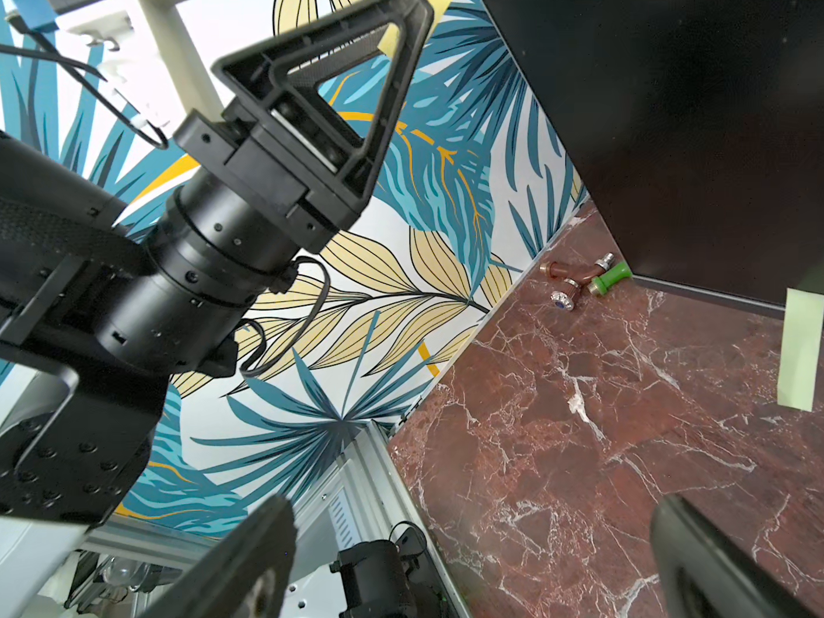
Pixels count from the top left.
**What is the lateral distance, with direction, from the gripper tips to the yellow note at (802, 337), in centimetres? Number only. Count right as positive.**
+21.3

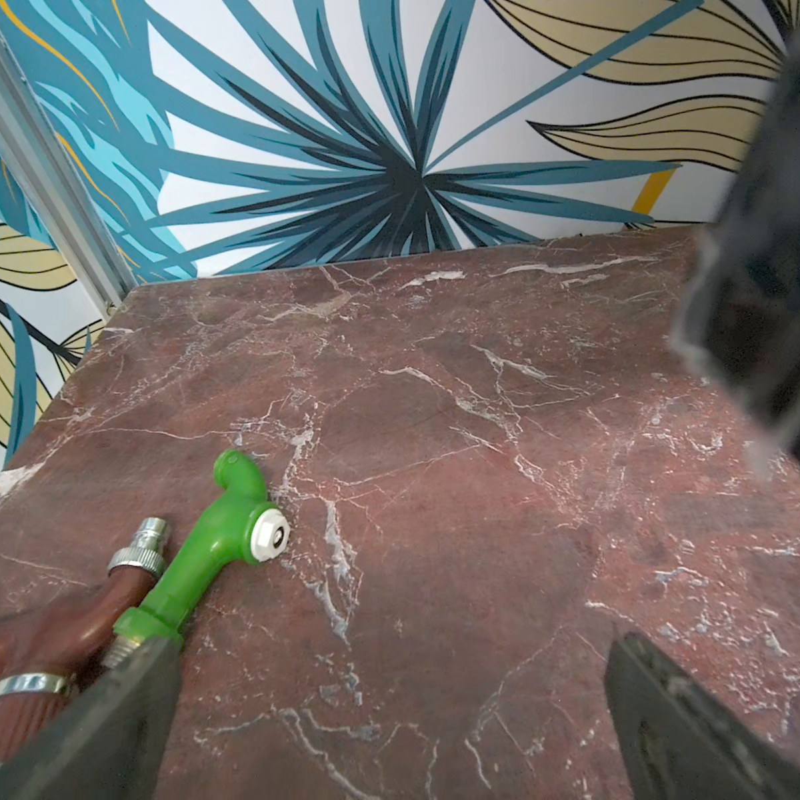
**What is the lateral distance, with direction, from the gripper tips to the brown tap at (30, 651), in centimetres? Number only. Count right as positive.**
-14.7

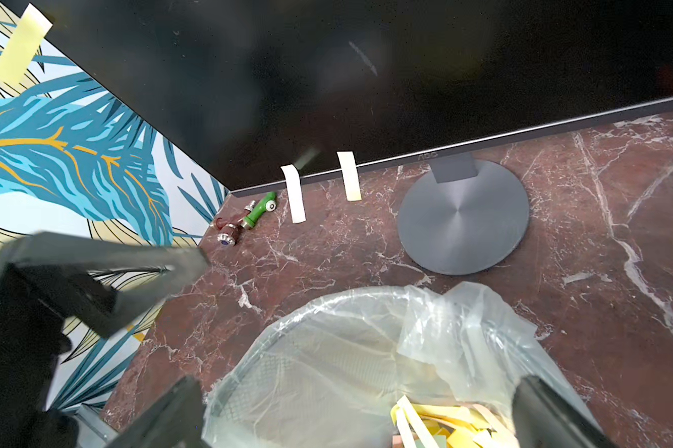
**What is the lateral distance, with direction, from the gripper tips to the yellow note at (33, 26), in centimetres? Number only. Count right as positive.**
-30.2

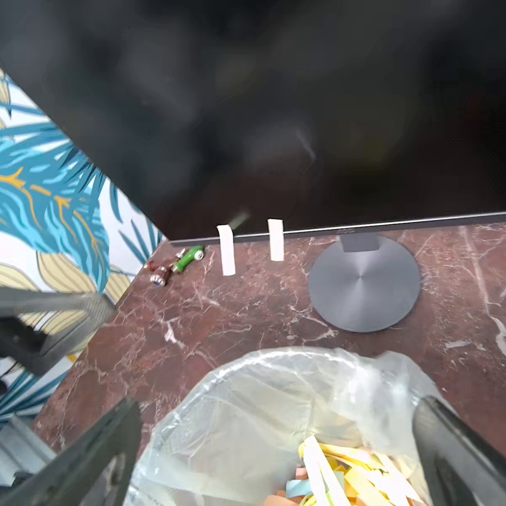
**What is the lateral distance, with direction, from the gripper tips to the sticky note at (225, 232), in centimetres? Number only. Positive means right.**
-8.2

